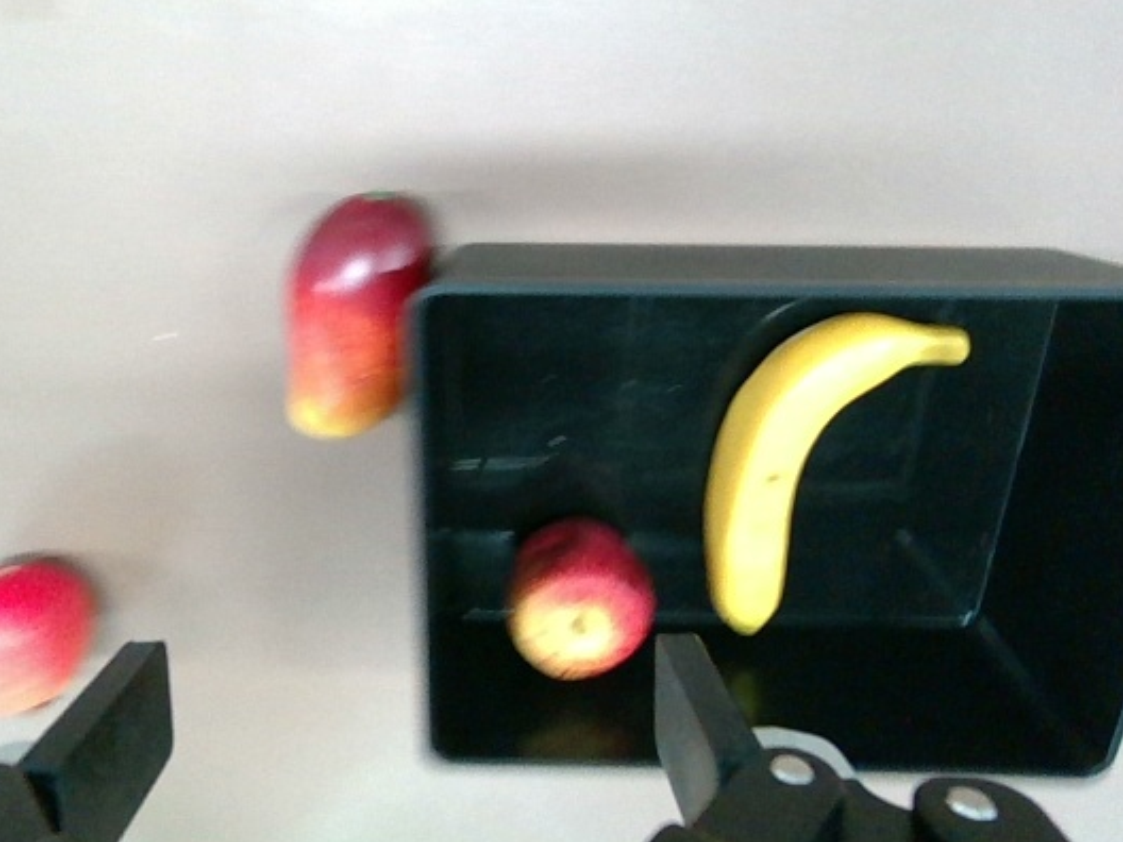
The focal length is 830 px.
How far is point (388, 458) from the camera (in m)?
0.446
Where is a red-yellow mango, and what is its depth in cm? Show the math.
Position in the image: (352, 311)
Endpoints: (359, 196), (359, 432)
Size in the image = 432 − 196 = 236 px
Actual size ≈ 11.1 cm
Depth = focal length × actual size / size in the image = 830 × 11.1 / 236 = 39.0 cm
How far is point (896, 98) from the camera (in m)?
0.371
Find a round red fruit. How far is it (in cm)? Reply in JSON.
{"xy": [7, 634], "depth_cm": 42.4}
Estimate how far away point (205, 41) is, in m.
0.372
